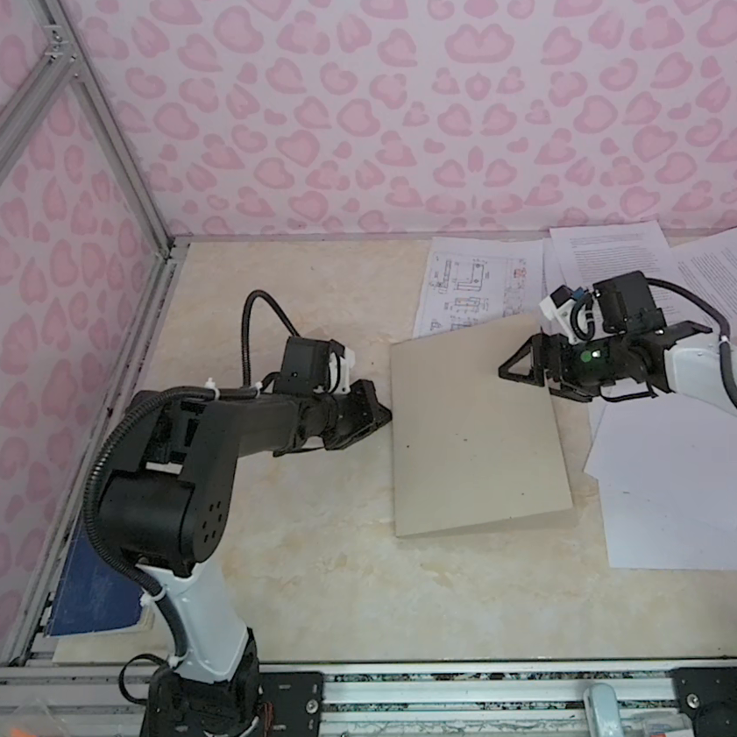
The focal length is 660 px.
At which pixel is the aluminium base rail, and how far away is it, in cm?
(414, 720), 74.0 cm
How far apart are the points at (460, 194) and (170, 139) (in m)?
0.51
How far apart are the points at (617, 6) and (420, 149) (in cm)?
38.0
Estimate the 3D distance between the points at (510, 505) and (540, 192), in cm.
56.5
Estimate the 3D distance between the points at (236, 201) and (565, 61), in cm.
63.5
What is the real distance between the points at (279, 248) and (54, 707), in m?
0.75
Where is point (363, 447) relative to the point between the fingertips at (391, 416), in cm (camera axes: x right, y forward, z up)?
-3.7, -4.8, -3.5
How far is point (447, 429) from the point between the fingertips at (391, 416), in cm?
8.8
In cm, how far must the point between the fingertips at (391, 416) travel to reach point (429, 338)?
16.0
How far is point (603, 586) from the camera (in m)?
0.84
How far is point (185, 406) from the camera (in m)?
0.57
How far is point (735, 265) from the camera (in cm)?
118.9
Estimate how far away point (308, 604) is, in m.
0.83
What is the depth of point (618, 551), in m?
0.86
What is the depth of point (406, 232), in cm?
126.7
